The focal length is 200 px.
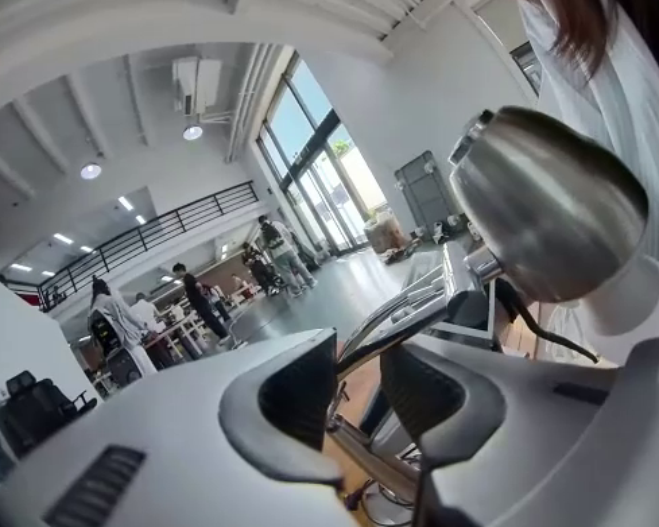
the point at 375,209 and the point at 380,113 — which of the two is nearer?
the point at 380,113

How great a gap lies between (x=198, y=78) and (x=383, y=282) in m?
5.37

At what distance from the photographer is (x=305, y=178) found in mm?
4973

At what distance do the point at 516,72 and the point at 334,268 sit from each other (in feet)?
14.61

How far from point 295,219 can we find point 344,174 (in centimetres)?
242.4

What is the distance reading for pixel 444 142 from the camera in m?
1.95

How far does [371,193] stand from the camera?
12.274ft

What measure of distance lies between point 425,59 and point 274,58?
358.0 cm

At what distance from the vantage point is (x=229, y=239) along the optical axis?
19.213ft

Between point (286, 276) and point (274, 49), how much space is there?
4840 millimetres

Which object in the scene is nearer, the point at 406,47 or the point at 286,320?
the point at 406,47

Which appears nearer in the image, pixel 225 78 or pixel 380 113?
pixel 380 113

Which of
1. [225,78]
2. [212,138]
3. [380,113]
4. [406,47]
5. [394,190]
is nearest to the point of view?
[406,47]

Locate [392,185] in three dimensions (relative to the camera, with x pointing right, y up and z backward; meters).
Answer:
(0.955, 1.183, -2.831)

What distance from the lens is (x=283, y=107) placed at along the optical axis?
4.14 meters

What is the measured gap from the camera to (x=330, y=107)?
3.21 meters

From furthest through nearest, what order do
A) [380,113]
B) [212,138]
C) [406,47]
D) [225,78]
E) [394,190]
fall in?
[212,138] > [225,78] > [394,190] > [380,113] > [406,47]

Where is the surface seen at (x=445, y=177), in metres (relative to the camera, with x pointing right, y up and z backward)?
(1.462, 1.069, -2.160)

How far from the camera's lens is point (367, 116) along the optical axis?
249.0cm

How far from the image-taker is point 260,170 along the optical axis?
5.55 m

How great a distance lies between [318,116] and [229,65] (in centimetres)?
261.0

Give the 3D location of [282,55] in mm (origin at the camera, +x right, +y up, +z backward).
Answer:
(-1206, 4422, -3056)

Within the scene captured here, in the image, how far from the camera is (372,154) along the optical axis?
278.8 cm
